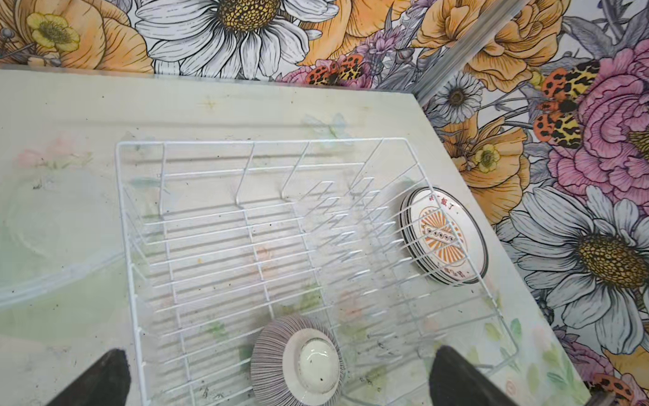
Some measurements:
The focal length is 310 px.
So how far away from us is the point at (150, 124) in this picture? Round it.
About 45 cm.
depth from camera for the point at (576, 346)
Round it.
About 74 cm.
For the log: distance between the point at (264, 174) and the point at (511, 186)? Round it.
About 60 cm.
